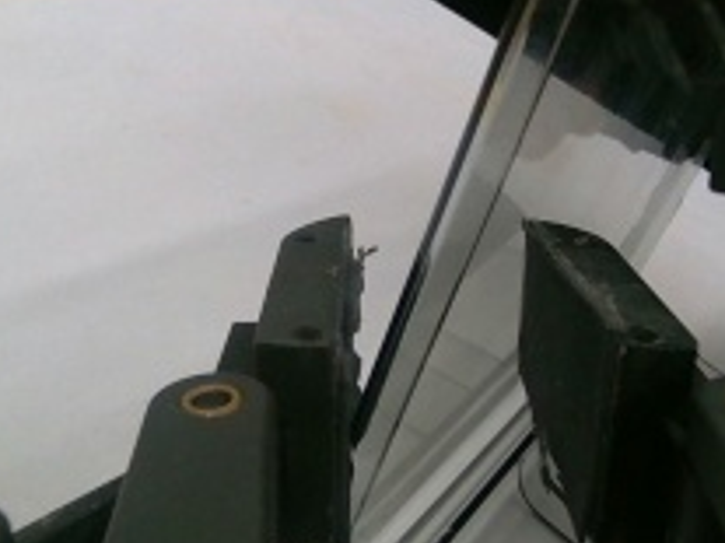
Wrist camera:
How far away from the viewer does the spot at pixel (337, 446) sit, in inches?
3 inches.

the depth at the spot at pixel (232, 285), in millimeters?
262 millimeters.

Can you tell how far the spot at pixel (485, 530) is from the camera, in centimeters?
22 centimeters.

